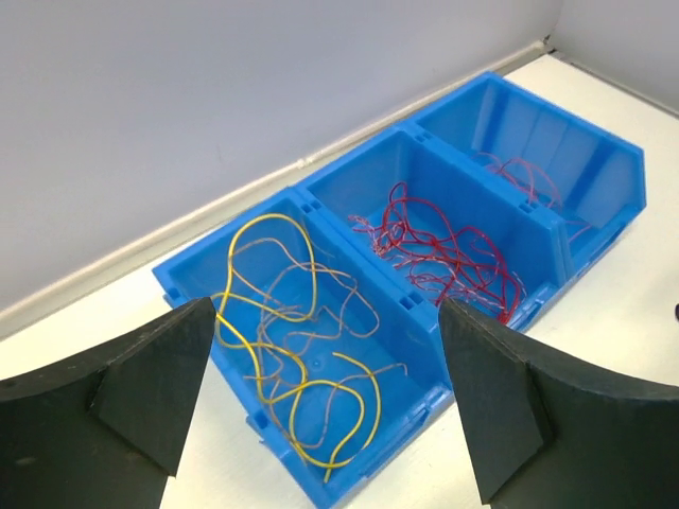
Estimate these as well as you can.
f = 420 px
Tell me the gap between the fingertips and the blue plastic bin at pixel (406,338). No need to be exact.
About 221 mm

